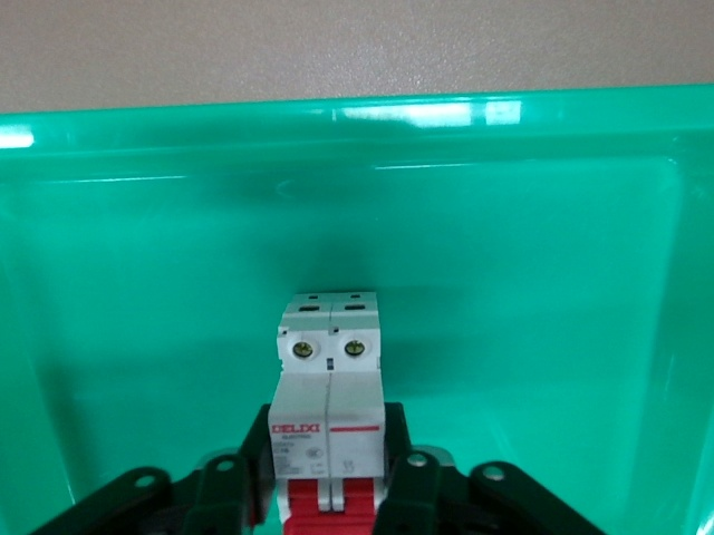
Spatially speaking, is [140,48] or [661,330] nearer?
[140,48]

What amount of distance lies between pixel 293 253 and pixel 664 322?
16.9 cm

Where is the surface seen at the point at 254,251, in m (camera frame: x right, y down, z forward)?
(-0.044, -0.008, 0.182)

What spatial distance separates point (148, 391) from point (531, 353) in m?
0.180

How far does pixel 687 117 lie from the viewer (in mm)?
149

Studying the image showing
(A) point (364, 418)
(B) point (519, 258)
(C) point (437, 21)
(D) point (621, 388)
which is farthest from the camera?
(D) point (621, 388)

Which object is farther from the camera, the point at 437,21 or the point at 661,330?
the point at 661,330

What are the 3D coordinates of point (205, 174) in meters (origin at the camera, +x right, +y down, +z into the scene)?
(-0.061, -0.038, 0.172)

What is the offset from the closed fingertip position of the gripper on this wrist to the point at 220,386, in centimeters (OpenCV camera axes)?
(-5.5, -0.5, 3.8)

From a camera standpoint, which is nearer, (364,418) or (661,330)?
(364,418)

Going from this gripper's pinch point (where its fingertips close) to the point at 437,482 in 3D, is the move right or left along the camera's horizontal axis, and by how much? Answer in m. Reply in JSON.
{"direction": "right", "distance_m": 0.030}

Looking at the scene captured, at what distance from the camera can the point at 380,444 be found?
0.133 m

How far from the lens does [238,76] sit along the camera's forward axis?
0.532 ft

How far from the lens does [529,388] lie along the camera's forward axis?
20.6cm

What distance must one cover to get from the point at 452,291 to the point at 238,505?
12.5cm

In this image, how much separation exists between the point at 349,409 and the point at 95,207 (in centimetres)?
13.2

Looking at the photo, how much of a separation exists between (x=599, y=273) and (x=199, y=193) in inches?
6.85

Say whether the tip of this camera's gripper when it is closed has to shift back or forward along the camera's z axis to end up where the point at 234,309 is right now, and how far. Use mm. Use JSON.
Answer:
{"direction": "forward", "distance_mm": 26}

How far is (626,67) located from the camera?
0.164 meters

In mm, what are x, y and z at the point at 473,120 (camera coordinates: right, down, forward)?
(40, -51, 149)

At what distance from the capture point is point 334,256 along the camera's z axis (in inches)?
7.23

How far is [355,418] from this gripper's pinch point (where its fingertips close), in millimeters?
36

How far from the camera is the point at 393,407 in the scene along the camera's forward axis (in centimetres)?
15.5

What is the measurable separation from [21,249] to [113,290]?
40mm

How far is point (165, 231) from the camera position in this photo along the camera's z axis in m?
0.179

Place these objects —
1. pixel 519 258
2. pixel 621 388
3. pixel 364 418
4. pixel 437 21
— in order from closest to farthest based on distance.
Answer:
pixel 364 418
pixel 437 21
pixel 519 258
pixel 621 388

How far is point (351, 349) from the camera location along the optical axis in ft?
0.490
